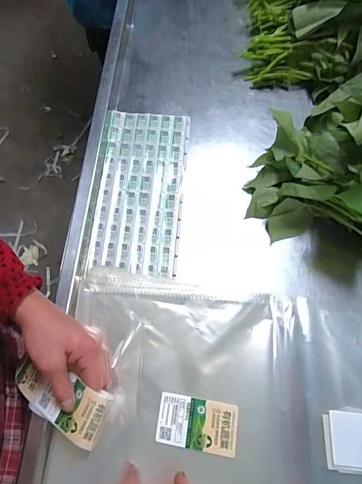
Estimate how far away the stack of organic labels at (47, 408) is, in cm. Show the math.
Edge pixels: (15, 375), (103, 423)
Actual size ≈ 11.3 cm
Size in the image = √((103 - 15)² + (423 - 375)²) = 100 px
Focal length ≈ 330 px
Distance from the camera = focal length · actual size / size in the image = 330 · 11.3 / 100 = 37.3 cm
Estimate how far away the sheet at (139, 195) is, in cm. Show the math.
Edge pixels: (140, 113), (126, 271)
Actual size ≈ 23.9 cm
Size in the image = √((140 - 126)² + (271 - 113)²) = 159 px
Distance from the camera = focal length · actual size / size in the image = 330 · 23.9 / 159 = 49.6 cm
